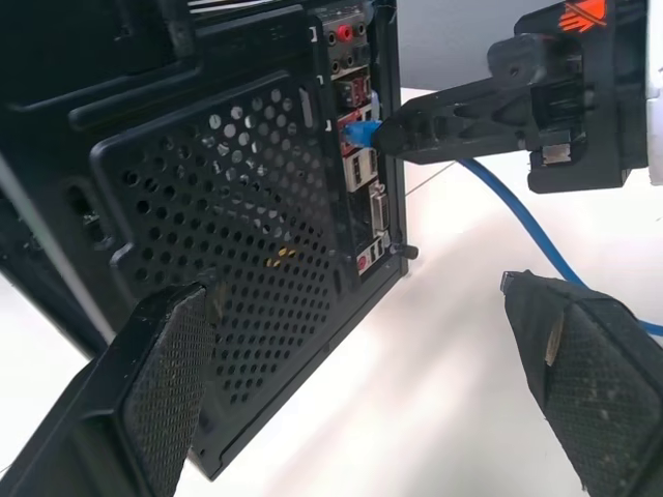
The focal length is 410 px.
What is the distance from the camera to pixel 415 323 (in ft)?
0.86

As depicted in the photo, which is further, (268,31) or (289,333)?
(289,333)

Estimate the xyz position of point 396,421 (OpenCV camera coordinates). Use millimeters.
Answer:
(33, 88, 209)

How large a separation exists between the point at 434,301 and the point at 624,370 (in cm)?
21.7

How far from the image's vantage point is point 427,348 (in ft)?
0.81

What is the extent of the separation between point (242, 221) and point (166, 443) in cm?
11.1

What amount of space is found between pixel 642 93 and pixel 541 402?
0.10 metres

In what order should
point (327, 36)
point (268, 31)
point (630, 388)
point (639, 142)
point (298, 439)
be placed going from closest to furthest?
1. point (630, 388)
2. point (639, 142)
3. point (268, 31)
4. point (327, 36)
5. point (298, 439)

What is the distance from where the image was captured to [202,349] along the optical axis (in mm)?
88

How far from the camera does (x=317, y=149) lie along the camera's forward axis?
0.19 m

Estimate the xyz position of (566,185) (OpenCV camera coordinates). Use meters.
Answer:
(0.079, -0.022, 0.137)

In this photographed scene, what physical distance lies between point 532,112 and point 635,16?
0.111 ft

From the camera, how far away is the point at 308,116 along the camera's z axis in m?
0.18

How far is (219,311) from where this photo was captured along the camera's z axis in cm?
9.9

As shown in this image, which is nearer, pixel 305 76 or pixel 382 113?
pixel 305 76

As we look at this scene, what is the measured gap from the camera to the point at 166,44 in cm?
12.5

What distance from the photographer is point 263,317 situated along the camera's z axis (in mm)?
193

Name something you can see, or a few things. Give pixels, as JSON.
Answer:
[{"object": "mesh vent panel", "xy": [250, 238]}]
